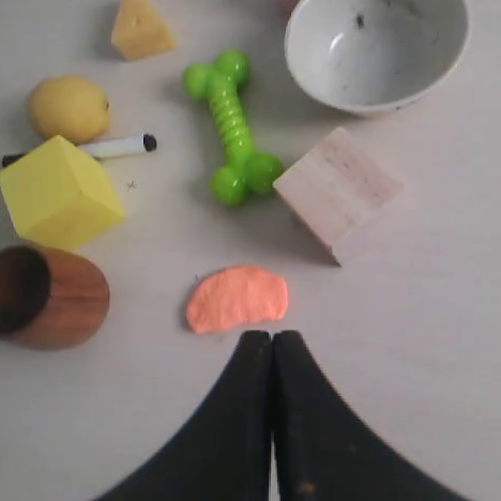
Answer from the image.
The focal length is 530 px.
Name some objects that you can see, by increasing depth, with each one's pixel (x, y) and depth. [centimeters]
wooden block: [337, 191], 33.3 cm
pink object: [230, 298], 38.1 cm
green bone toy: [246, 170], 39.7 cm
yellow toy lemon: [75, 108], 43.4 cm
white marker: [145, 142], 45.0 cm

